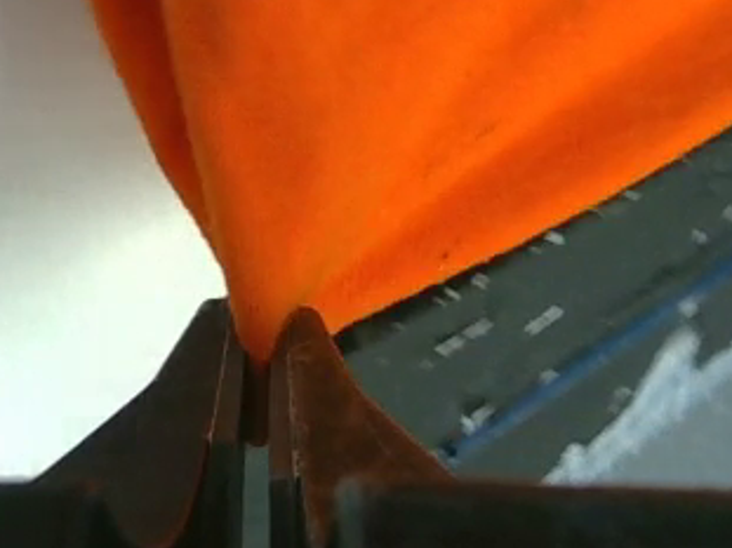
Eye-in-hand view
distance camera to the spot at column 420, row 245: 16 centimetres.
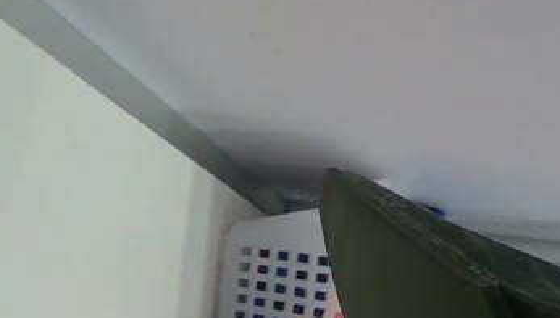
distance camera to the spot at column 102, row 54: 30 centimetres.
